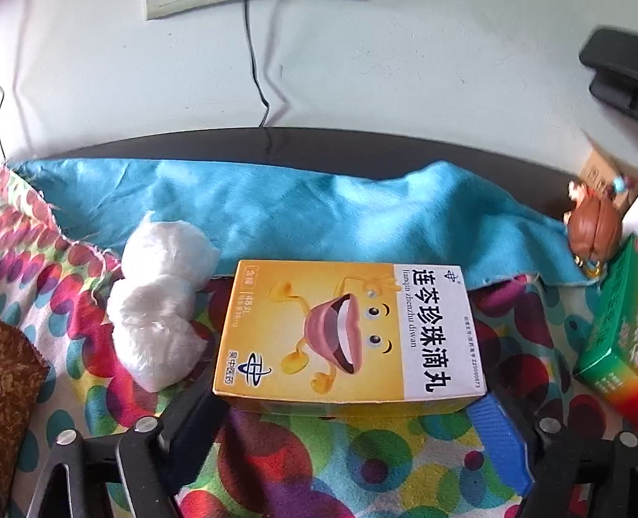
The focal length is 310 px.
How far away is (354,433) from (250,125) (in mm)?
260

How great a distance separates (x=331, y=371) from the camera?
0.294 feet

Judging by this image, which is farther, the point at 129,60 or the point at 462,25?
the point at 129,60

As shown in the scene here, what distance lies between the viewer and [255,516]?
0.267ft

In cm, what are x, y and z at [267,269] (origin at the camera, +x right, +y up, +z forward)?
(-1.9, -0.4, 11.5)

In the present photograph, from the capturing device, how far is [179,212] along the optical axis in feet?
0.606

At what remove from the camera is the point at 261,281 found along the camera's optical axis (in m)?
0.111

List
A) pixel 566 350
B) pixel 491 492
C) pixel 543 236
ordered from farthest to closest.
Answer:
1. pixel 543 236
2. pixel 566 350
3. pixel 491 492

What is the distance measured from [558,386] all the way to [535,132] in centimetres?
23.4

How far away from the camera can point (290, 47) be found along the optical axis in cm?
20.7

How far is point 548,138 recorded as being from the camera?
0.715ft

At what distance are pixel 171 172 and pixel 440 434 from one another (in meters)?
0.232

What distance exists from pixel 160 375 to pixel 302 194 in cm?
12.7

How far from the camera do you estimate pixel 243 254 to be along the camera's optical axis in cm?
15.9

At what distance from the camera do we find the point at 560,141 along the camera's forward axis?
0.707 ft

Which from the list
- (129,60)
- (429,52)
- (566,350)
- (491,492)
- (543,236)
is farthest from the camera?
(129,60)

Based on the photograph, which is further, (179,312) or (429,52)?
(429,52)

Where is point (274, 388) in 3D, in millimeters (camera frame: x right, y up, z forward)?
(-14, -38, 87)

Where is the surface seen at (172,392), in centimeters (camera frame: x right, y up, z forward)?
(-6.2, -5.4, 11.1)

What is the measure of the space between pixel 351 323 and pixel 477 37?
233mm

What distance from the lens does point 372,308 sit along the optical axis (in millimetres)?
102

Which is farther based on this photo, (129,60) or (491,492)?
(129,60)

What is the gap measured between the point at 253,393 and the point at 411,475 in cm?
6.5
